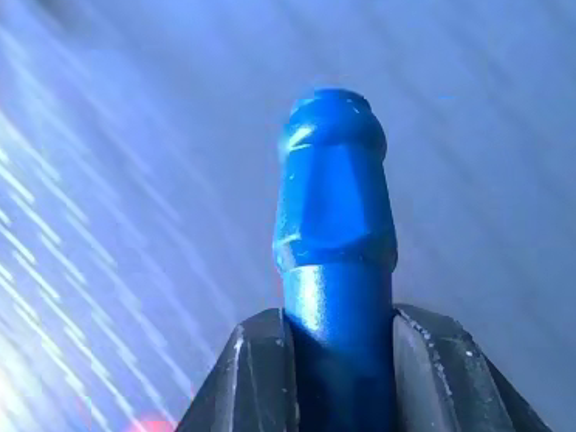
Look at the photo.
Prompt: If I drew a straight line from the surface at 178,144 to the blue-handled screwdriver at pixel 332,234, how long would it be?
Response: 22.5 centimeters

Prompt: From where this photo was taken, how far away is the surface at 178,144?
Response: 30.6 centimeters

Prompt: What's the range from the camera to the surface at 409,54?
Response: 25.4 centimeters

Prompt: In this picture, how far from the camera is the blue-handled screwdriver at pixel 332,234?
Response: 9.3 centimeters

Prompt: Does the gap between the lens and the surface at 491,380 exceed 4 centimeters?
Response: yes

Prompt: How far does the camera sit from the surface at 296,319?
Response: 9.4 centimeters

